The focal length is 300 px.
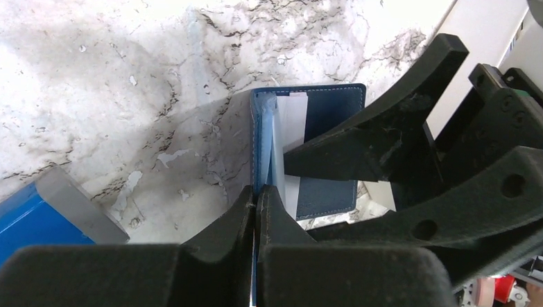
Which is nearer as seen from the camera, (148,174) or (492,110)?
(492,110)

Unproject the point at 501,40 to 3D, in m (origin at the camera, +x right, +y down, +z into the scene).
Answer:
(0.227, -0.111, 0.292)

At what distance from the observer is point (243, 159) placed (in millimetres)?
202

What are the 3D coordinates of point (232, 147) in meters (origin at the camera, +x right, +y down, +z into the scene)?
(-0.025, -0.004, 0.194)

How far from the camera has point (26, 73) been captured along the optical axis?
117 mm

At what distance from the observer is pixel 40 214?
0.11 m

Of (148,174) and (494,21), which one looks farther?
(494,21)

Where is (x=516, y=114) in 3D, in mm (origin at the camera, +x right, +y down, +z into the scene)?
(95, -15, 114)

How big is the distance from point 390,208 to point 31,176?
1.069ft

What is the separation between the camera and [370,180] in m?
0.20

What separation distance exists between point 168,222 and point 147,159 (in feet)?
0.14

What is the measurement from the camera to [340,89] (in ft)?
0.66

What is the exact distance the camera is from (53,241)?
0.12 metres

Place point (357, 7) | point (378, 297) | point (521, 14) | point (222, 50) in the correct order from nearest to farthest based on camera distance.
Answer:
point (378, 297) < point (222, 50) < point (357, 7) < point (521, 14)

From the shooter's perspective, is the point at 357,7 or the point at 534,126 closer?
the point at 534,126

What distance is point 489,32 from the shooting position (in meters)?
0.31

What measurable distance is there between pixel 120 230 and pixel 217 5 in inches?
4.90

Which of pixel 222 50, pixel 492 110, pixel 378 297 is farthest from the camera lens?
pixel 222 50

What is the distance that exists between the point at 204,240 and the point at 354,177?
14.3 centimetres

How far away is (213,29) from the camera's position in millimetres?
165

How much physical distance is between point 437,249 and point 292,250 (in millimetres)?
119

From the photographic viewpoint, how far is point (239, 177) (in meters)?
0.20
